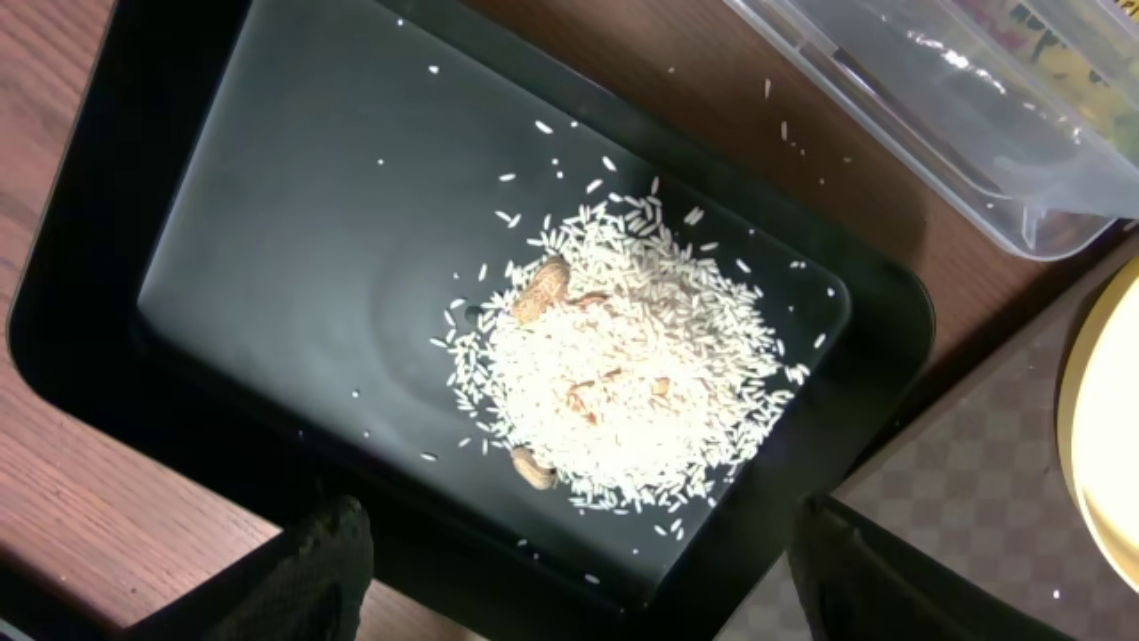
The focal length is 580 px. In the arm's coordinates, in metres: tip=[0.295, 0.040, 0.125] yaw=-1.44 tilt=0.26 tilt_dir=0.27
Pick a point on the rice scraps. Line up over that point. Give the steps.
Rice scraps: at (613, 385)
Spot straight below the gripper: (583, 346)
Gap right in the picture ~ 0.011 m
Gap up in the picture ~ -0.014 m
Picture right, in the arm's axes = (cos(yaw), sin(yaw)) = (cos(-1.44), sin(-1.44)) = (0.130, -0.991)
Picture up, in the arm's axes = (-sin(yaw), cos(yaw)) = (0.991, 0.130)
Move = gap right * picture right + gap up * picture up = 0.011 * (0.130, -0.991) + (-0.014) * (0.991, 0.130) = (-0.012, -0.013) m
Target = tip + move = (0.295, 0.040) + (-0.012, -0.013) = (0.283, 0.027) m
Length of the move = sqrt((-0.012)**2 + (-0.013)**2) = 0.018 m
Lined up already (within 0.02 m)? 0.018 < 0.02, so yes
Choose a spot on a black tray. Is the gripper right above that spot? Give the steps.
Black tray: at (234, 212)
Spot straight below the gripper: (583, 346)
Gap right in the picture ~ -0.137 m
Gap up in the picture ~ 0.048 m
Picture right, in the arm's axes = (cos(yaw), sin(yaw)) = (cos(-1.44), sin(-1.44)) = (0.130, -0.991)
Picture up, in the arm's axes = (-sin(yaw), cos(yaw)) = (0.991, 0.130)
Move = gap right * picture right + gap up * picture up = -0.137 * (0.130, -0.991) + 0.048 * (0.991, 0.130) = (0.030, 0.142) m
Target = tip + move = (0.295, 0.040) + (0.030, 0.142) = (0.325, 0.182) m
Length of the move = sqrt(0.030**2 + 0.142**2) = 0.145 m
Lined up (within 0.02 m)? 0.145 >= 0.02, so no
